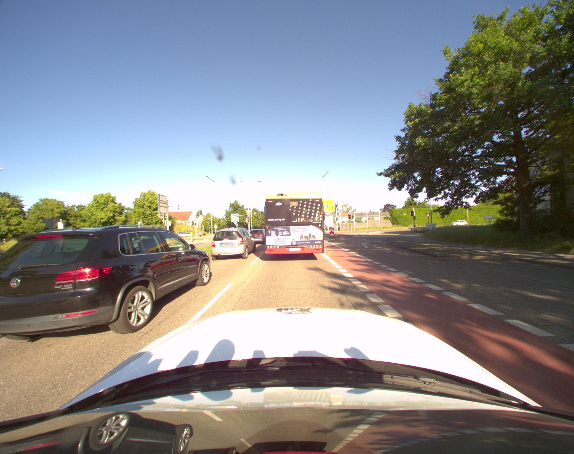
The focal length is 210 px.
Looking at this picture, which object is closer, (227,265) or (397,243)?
(227,265)

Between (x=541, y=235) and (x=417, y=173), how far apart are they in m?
7.15

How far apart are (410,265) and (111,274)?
8771 mm

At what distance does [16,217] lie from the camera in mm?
55305

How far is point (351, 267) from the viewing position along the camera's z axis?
791 cm

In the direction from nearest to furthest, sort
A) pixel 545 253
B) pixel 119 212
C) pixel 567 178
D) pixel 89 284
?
1. pixel 89 284
2. pixel 545 253
3. pixel 567 178
4. pixel 119 212

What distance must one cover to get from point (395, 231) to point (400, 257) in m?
28.8

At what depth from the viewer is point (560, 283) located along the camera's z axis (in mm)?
5359

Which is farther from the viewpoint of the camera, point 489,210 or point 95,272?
point 489,210

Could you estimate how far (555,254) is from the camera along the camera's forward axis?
27.8 ft

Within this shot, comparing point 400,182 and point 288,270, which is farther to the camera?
point 400,182

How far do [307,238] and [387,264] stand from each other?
3.30 m

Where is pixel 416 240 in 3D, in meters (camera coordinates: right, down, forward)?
(10.35, 1.17, 17.66)

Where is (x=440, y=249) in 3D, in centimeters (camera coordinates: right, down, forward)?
(786, 124, 1130)

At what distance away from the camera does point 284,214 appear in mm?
9105

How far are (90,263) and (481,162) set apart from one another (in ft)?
54.6

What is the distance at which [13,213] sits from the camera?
54554 mm

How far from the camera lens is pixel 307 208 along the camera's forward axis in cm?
917

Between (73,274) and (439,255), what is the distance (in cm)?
1206

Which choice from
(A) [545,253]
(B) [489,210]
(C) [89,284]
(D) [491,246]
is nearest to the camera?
(C) [89,284]

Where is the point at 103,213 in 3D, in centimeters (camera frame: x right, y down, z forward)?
(-4655, -295, 5331)

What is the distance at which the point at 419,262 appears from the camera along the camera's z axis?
889cm

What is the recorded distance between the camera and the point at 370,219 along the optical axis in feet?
213
